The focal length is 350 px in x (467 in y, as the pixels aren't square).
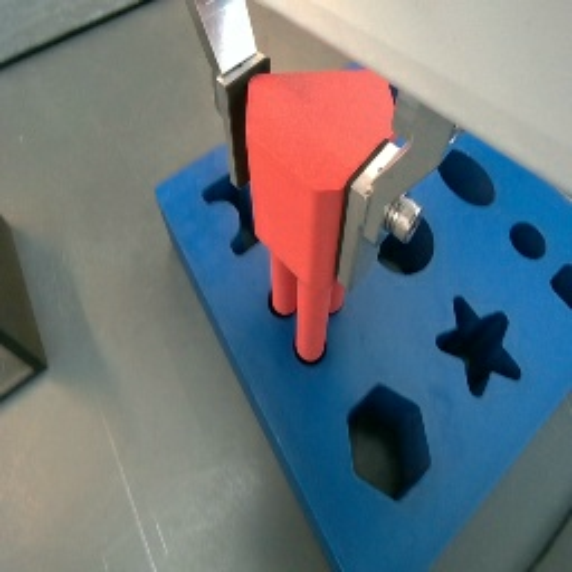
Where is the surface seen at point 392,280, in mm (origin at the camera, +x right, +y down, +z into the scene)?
(68, -2, 211)

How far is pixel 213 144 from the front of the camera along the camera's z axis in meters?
0.325

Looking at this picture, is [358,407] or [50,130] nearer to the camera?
[358,407]

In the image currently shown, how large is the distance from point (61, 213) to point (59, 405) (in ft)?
0.428

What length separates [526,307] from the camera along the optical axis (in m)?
0.203

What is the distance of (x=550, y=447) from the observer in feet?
0.711

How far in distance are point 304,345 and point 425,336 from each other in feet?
0.240

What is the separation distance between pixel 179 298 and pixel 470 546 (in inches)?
8.72

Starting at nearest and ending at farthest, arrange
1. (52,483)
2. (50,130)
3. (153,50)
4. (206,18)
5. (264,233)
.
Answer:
(206,18), (264,233), (52,483), (50,130), (153,50)

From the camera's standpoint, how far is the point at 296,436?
17.6cm

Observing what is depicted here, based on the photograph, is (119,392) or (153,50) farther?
(153,50)

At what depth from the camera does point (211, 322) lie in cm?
24.2

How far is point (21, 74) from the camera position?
370mm

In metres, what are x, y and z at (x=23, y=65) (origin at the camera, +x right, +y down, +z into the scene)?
(-0.278, -0.179, 0.375)

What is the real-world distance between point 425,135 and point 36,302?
0.285 meters

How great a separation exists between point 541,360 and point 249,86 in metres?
0.188

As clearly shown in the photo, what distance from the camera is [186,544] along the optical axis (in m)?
0.201

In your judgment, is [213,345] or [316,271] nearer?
[316,271]

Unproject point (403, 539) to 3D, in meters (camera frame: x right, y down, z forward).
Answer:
(0.056, 0.087, 0.157)

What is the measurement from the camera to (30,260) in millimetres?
278

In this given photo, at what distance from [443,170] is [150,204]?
0.239m

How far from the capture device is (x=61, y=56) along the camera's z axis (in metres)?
0.381

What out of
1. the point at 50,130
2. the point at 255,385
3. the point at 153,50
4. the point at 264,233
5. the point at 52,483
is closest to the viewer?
the point at 264,233
